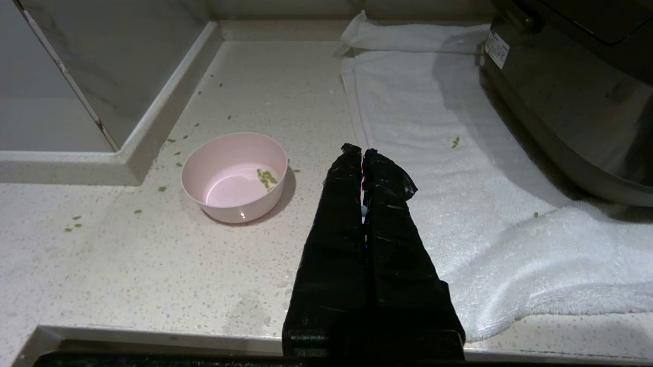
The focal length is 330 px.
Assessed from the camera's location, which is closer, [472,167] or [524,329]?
[524,329]

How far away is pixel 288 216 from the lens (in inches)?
15.03

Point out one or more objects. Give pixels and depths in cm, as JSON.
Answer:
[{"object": "bowl", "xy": [234, 176], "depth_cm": 41.9}, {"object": "cooker", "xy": [572, 92], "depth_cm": 32.7}]

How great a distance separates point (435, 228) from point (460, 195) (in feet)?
0.192

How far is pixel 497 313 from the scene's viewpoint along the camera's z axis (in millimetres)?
296

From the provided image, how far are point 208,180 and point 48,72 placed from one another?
0.602ft

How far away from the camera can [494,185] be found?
39.5 centimetres

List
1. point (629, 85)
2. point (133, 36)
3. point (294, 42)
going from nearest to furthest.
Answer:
point (629, 85) → point (133, 36) → point (294, 42)

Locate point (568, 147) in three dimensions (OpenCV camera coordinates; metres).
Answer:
(0.250, -0.044, 0.342)

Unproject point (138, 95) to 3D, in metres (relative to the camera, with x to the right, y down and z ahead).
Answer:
(-0.241, -0.122, 0.434)

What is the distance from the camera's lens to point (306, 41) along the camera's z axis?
0.662 m

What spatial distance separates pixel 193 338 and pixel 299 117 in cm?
32.4

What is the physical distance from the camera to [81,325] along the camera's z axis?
31.1cm

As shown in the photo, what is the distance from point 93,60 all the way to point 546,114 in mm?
493

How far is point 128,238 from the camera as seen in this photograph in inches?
14.60

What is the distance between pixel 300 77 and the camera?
57.5cm

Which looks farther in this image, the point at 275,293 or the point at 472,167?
the point at 472,167

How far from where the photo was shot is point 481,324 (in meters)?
0.291
